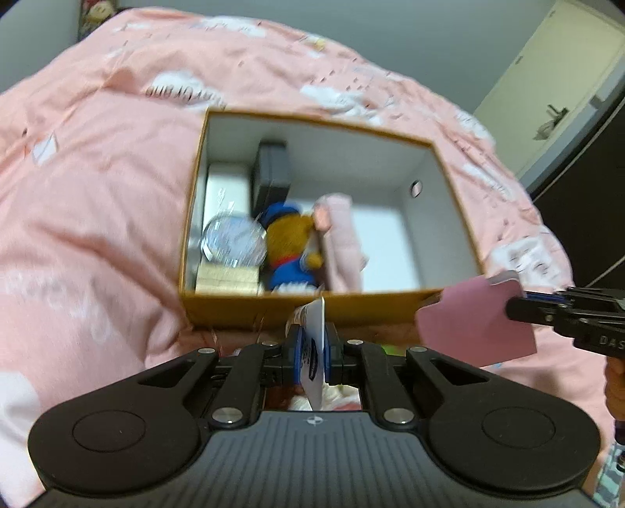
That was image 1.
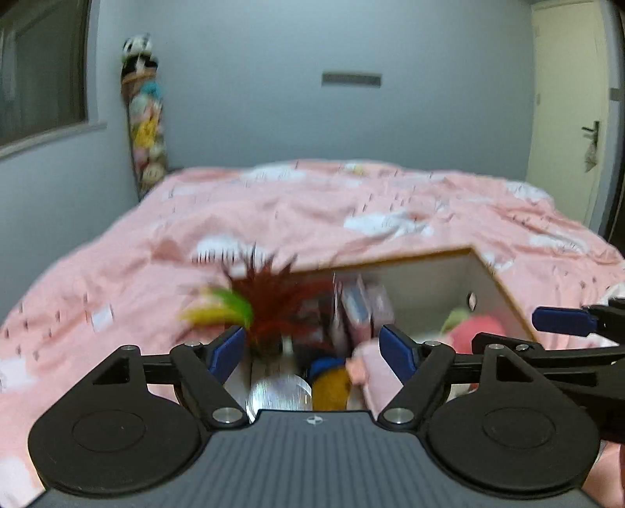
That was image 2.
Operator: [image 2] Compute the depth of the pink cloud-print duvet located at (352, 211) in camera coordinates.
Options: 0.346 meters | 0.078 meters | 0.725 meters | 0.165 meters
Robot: 0.725 meters
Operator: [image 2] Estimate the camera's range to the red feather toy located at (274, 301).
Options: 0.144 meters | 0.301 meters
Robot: 0.301 meters
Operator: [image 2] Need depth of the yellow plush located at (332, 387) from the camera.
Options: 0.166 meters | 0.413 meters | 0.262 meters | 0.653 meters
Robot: 0.262 meters
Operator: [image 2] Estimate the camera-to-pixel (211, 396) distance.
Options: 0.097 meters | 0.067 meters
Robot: 0.067 meters
